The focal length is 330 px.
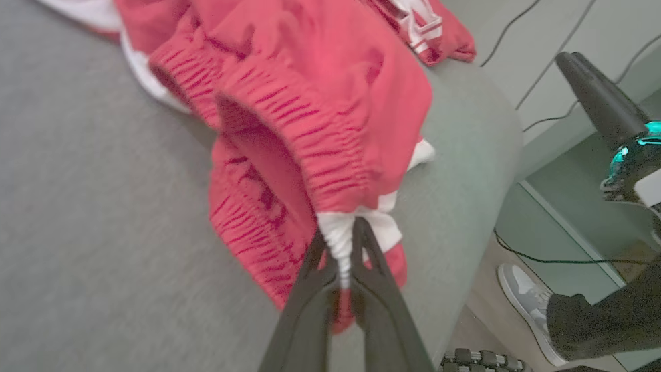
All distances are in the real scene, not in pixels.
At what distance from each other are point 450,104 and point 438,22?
0.092 m

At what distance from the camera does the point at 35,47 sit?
16.1 centimetres

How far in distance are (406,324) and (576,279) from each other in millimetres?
1200

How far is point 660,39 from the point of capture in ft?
2.240

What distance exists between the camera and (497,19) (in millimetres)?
894

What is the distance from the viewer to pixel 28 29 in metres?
0.164

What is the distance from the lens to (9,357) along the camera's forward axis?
0.334 feet

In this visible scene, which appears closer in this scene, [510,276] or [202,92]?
[202,92]

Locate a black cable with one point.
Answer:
(543, 258)

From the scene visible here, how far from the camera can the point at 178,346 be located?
0.128 metres

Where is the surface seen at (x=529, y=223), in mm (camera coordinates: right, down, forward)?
(617, 115, 980)

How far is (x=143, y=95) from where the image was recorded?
0.175 m

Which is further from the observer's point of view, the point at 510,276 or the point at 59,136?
the point at 510,276

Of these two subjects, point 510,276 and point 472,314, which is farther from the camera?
point 510,276

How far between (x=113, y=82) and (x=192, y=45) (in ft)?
0.204

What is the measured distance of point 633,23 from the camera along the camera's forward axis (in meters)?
0.708

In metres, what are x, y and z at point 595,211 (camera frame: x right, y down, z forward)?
(0.833, 0.078, 0.973)

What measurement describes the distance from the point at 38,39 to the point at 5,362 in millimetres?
151
